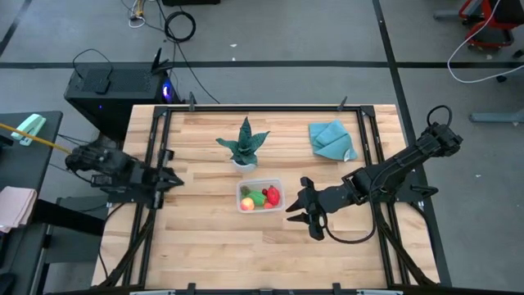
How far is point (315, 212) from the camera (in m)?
0.674
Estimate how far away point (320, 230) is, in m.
0.695
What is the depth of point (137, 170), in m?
0.716
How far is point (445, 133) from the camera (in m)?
0.687
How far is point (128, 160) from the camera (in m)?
0.759
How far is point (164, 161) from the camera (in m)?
0.784
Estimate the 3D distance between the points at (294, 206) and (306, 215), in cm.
5.6
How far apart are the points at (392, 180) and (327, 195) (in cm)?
38.1
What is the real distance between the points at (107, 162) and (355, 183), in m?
0.683
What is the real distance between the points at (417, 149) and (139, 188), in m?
0.867
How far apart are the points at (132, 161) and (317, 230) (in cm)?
56.9
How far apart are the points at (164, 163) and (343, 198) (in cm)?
51.9
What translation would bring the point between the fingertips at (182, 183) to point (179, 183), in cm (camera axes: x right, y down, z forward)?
-0.6, -0.1, -0.4
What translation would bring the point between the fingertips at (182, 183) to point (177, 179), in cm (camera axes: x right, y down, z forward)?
-1.6, -1.4, 0.5
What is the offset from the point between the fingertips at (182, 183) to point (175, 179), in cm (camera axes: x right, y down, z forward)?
-1.9, -1.4, 0.1
